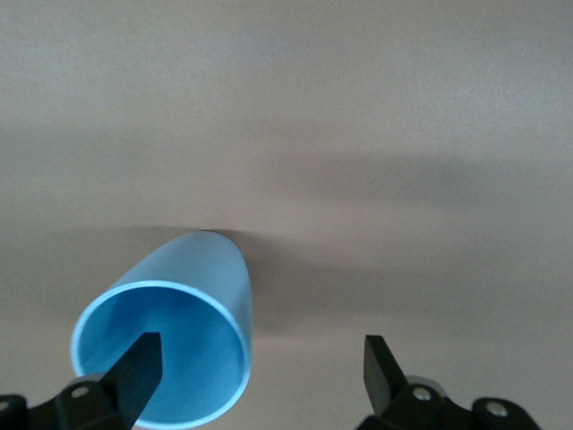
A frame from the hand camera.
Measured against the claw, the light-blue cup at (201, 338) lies left.
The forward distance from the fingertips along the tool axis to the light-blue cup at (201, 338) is 56 mm.
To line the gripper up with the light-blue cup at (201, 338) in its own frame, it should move 45 mm left and 25 mm down.
